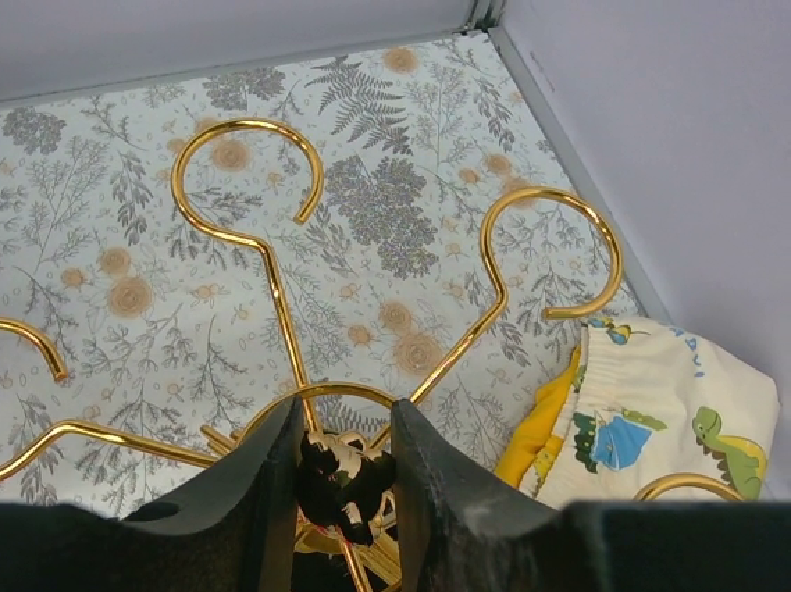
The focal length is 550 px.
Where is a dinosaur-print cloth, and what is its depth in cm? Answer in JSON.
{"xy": [662, 403], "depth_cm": 43.2}
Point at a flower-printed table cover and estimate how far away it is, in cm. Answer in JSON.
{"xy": [42, 221], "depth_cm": 50.5}
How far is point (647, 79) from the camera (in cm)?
50.1
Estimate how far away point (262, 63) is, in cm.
61.0
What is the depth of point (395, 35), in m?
0.665
